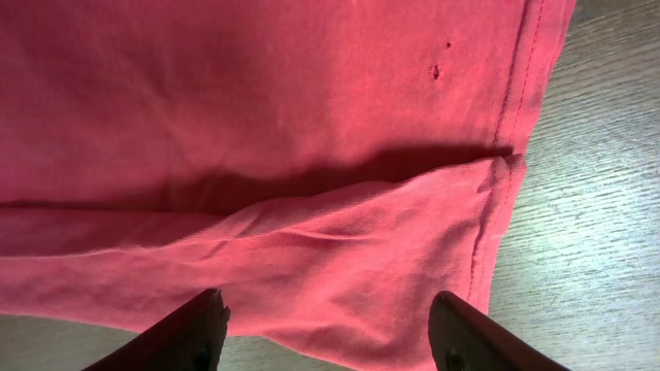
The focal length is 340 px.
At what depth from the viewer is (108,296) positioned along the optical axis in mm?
210

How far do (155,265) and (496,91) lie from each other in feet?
0.654

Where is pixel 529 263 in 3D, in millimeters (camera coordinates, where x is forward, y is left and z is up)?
(169, -103, -40)

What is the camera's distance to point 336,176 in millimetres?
162

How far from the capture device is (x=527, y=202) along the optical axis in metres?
0.157

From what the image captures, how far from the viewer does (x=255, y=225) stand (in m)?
0.169

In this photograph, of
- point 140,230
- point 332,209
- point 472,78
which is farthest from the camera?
point 140,230

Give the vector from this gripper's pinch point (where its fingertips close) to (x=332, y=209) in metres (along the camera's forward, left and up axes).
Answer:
(0.064, -0.003, 0.023)

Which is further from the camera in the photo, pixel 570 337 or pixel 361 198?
pixel 570 337

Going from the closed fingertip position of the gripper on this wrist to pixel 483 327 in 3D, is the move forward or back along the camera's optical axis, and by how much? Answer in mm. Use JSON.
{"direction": "back", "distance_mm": 25}

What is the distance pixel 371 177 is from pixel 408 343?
10.3cm

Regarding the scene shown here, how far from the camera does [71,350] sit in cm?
23.9

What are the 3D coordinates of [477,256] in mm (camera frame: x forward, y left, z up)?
(165, -75, -35)

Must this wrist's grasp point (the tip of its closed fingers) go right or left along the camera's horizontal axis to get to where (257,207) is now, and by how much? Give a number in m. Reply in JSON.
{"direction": "left", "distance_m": 0.035}

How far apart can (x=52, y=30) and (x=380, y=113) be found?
0.156 meters

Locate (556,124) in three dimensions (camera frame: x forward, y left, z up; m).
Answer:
(0.143, -0.099, 0.026)

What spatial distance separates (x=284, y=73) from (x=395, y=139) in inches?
2.26

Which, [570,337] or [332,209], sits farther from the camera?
[570,337]

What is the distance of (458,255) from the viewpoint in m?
0.166

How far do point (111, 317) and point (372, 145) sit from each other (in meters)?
0.199

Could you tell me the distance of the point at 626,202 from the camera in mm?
152

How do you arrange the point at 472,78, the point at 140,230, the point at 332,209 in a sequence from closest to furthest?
the point at 472,78 → the point at 332,209 → the point at 140,230

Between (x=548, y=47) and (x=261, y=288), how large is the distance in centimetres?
17.8

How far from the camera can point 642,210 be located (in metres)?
0.152

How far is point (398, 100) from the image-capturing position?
0.475 ft

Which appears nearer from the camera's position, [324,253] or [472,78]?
[472,78]

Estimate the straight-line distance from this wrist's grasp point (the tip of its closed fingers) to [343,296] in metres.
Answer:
0.096
